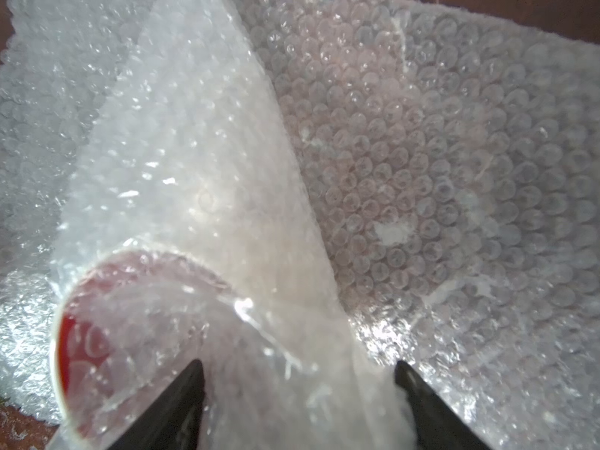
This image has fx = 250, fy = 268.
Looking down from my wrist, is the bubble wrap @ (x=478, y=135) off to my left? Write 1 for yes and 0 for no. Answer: 0
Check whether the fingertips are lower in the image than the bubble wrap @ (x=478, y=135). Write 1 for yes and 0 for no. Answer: 1.
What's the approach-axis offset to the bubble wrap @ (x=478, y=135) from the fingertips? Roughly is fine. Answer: 7 centimetres.
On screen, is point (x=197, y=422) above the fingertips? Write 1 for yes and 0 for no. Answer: 0.
